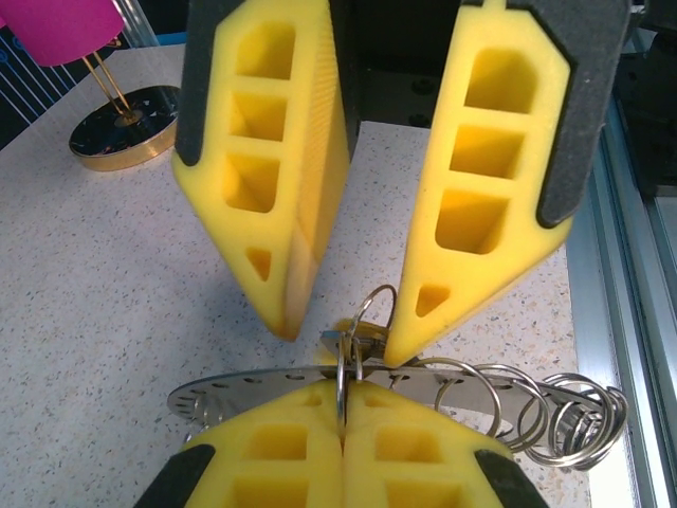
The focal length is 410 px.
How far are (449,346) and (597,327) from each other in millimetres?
94

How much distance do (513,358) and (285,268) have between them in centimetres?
22.0

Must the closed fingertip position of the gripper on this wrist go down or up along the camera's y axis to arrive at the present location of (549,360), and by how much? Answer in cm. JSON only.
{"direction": "down", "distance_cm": 3.0}

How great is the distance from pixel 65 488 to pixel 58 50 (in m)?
0.324

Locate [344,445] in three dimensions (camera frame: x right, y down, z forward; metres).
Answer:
(0.001, 0.031, 0.066)

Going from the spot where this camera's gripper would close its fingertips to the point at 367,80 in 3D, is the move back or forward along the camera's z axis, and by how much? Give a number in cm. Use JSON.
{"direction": "forward", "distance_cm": 2.4}

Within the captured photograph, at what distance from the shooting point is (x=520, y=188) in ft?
0.221

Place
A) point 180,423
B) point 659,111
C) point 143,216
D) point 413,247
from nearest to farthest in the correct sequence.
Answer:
point 413,247, point 180,423, point 659,111, point 143,216

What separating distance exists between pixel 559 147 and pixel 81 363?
0.353m

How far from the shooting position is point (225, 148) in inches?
2.97

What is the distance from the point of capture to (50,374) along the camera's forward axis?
312 millimetres

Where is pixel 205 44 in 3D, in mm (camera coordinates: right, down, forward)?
(-24, -38, 75)

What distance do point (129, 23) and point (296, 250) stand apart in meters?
0.851

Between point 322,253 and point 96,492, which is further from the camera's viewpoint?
point 96,492

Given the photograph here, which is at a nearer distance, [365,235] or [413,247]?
[413,247]

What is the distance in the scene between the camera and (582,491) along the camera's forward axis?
0.203m

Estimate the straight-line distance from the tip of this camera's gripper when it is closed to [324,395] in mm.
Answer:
13

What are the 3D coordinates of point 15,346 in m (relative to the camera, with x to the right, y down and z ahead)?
(-0.267, 0.077, 0.336)

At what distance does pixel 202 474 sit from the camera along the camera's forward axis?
0.058 meters

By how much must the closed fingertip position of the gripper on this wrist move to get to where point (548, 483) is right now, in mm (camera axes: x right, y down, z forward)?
(106, 83, 115)

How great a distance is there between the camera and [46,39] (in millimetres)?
323

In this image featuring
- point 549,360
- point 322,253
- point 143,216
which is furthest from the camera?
point 143,216

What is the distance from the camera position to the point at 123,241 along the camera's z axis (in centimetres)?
39.5

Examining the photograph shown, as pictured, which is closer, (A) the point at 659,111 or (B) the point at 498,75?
(B) the point at 498,75

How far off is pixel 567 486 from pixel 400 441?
18.9 cm

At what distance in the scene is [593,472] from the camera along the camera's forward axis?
210 millimetres

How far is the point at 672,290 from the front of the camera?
10.24 inches
